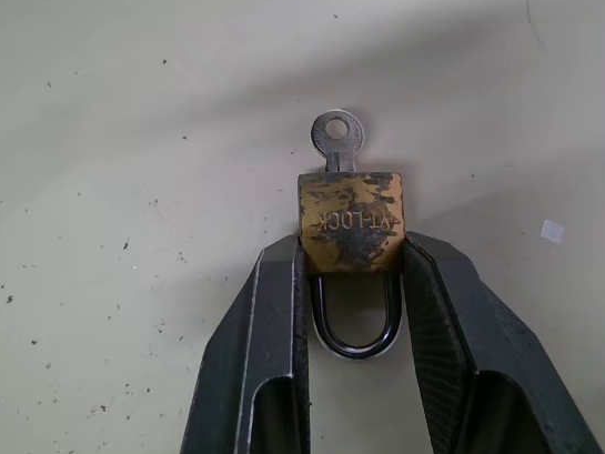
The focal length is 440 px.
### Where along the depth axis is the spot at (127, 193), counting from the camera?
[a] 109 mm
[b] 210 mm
a

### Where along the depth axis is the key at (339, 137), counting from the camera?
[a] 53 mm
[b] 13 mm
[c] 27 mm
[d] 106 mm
d

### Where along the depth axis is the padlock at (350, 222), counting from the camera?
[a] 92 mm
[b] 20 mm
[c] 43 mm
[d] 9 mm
a

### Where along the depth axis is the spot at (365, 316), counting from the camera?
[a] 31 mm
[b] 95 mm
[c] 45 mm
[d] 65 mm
b

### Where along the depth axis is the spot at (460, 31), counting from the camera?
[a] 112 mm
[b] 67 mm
a

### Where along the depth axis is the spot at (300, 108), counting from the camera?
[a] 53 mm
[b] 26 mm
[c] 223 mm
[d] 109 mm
d

